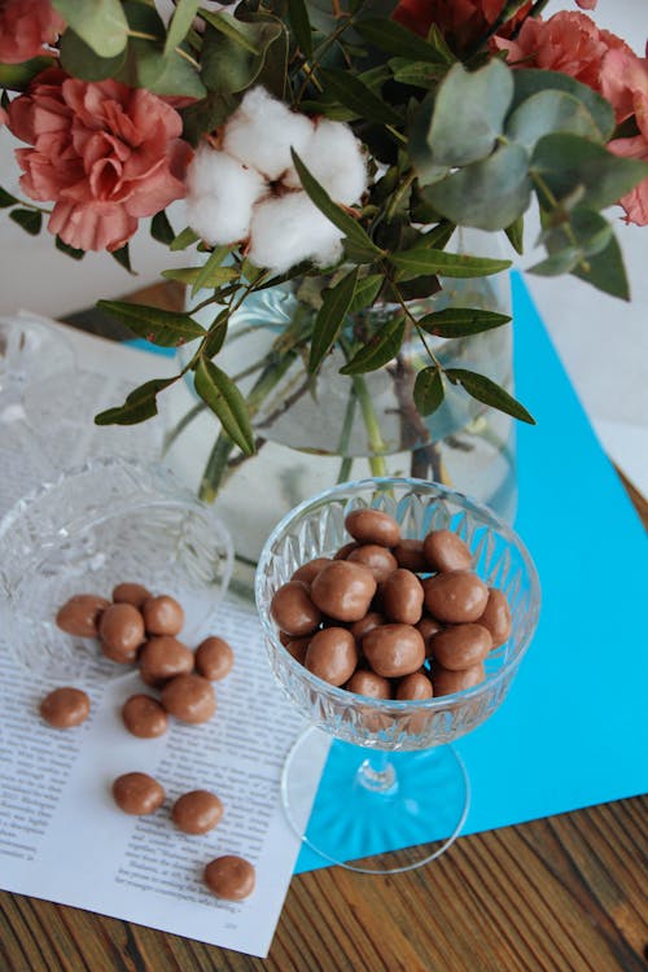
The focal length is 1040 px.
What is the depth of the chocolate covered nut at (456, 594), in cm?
48.8
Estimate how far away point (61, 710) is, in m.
0.603
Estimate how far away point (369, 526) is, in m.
0.521
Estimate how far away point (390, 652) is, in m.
0.468
